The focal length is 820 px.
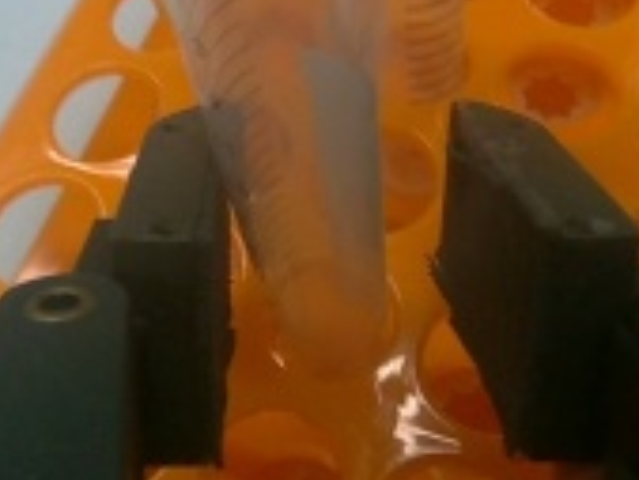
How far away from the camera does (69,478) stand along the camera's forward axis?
49mm

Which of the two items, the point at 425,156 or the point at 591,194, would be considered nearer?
the point at 591,194

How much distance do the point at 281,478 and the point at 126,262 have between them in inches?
1.97

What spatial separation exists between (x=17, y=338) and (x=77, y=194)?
6.5 cm

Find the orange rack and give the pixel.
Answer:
(47, 221)

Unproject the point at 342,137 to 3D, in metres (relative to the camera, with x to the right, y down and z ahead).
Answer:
(0.002, -0.008, 0.062)

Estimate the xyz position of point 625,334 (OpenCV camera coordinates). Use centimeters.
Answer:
(2.7, 0.8, 7.6)

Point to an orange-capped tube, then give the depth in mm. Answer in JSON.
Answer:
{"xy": [281, 107], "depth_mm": 57}

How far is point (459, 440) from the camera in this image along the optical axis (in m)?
0.103

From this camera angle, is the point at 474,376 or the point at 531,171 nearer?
the point at 531,171

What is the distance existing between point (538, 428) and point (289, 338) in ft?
0.114

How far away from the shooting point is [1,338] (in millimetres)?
61

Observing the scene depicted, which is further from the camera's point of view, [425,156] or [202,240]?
[425,156]

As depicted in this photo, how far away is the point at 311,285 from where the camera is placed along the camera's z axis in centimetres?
8.1

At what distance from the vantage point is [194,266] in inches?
2.65

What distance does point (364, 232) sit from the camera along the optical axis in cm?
7.7

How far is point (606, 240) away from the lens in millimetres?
73

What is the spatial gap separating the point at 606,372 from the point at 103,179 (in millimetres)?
77

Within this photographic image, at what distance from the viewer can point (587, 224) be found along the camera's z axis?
0.246ft
